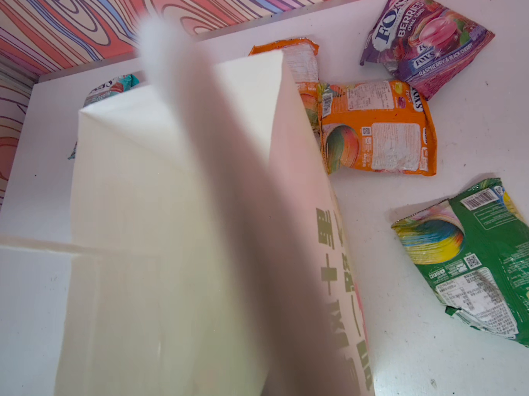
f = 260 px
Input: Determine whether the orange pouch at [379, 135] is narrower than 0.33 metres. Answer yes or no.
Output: Yes
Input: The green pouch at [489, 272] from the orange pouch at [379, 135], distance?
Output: About 0.182 metres
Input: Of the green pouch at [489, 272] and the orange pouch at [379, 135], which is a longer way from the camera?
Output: The orange pouch
